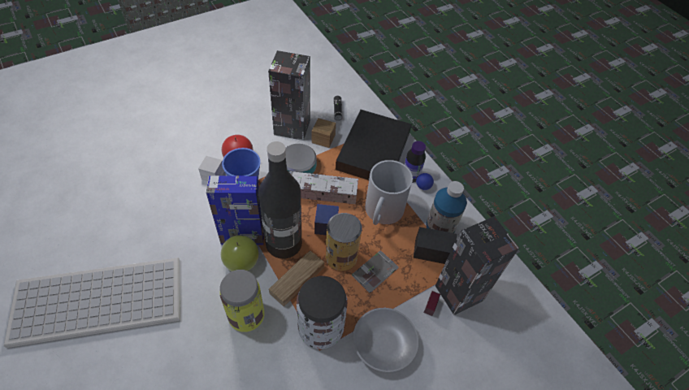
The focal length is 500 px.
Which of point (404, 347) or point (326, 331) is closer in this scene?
point (326, 331)

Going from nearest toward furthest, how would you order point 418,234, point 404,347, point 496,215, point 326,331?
point 326,331
point 404,347
point 418,234
point 496,215

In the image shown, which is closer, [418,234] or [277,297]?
[277,297]

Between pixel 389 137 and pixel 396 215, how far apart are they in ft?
0.711

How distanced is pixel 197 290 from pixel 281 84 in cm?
46.5

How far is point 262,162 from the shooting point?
3.865 feet

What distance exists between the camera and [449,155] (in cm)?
216.8

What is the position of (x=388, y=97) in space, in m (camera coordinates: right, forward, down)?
(0.208, 2.360, -0.461)

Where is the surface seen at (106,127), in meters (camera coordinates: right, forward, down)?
(-0.575, 1.213, -0.162)

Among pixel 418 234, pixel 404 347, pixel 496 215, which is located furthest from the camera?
pixel 496 215

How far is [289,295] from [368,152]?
0.391 meters

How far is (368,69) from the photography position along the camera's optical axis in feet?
8.092

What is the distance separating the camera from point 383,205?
3.406ft

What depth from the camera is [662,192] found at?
6.938ft

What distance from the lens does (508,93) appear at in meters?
2.423

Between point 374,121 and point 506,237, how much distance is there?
0.500 meters

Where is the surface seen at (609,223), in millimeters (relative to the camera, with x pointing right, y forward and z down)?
(1061, 2006, 112)

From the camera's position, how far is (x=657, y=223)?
201.9cm

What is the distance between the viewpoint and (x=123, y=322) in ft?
3.024

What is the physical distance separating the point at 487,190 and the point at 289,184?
1.380 m

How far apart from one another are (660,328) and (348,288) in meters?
1.360

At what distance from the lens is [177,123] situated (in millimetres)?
1233

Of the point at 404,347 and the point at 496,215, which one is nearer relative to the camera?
the point at 404,347
